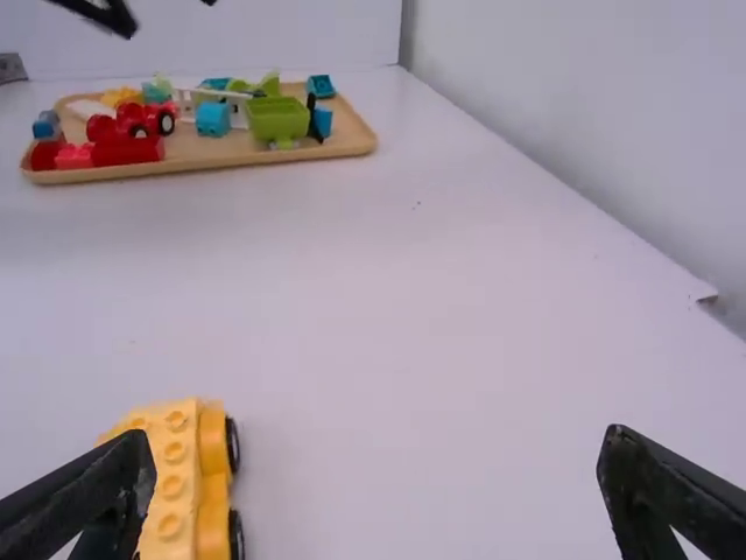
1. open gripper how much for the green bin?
About 6.6 cm.
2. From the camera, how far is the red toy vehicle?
It's 51.8 cm away.
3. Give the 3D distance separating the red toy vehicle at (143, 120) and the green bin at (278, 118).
Straight line: 16.0 cm.
